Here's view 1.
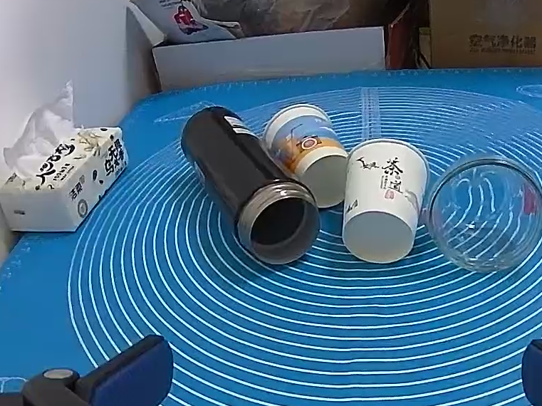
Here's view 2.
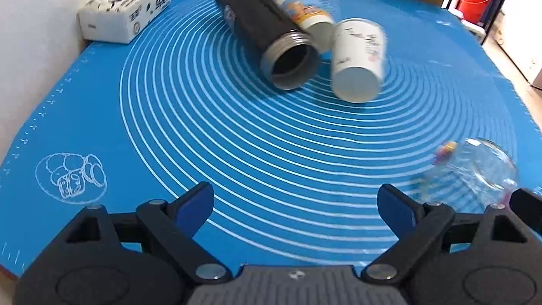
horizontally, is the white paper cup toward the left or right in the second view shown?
Right.
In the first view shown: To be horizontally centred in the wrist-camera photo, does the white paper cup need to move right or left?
Left.
